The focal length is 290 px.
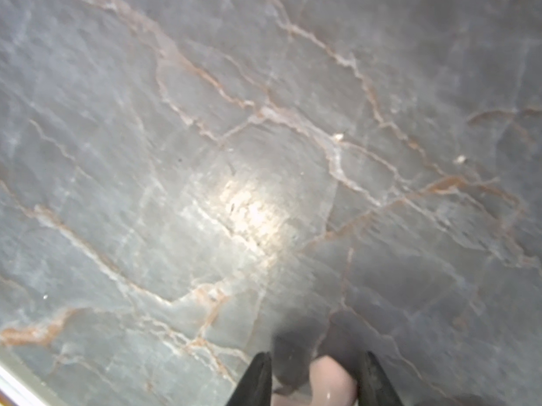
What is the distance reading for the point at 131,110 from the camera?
0.322 feet

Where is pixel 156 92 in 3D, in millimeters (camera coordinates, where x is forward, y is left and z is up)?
(95, 34, 31)

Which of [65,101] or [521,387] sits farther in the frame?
[65,101]

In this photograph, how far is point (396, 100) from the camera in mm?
76

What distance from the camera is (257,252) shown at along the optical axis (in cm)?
9.5

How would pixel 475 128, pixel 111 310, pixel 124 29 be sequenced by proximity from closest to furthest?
1. pixel 475 128
2. pixel 124 29
3. pixel 111 310

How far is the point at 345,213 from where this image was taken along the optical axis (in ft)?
0.279

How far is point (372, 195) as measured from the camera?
0.082m

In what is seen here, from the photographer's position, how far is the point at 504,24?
6.5 centimetres

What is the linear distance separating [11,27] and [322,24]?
0.098 meters

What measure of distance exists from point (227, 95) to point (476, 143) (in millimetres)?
71

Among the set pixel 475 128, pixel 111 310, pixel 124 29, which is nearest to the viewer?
pixel 475 128

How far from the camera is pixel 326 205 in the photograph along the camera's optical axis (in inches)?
3.40

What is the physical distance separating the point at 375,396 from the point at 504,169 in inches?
2.54

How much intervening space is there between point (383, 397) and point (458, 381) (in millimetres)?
35

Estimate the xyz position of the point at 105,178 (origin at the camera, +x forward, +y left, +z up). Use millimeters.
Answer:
(106, 53, 8)

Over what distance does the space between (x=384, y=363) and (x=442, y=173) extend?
0.059 m

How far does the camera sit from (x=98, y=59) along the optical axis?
0.098 meters

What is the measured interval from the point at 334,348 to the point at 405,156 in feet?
0.201

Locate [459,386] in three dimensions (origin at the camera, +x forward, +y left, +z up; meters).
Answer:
(0.085, -0.059, -0.054)

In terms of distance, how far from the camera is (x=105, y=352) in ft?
0.396

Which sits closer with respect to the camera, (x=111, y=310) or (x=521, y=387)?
(x=521, y=387)

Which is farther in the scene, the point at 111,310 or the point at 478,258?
the point at 111,310
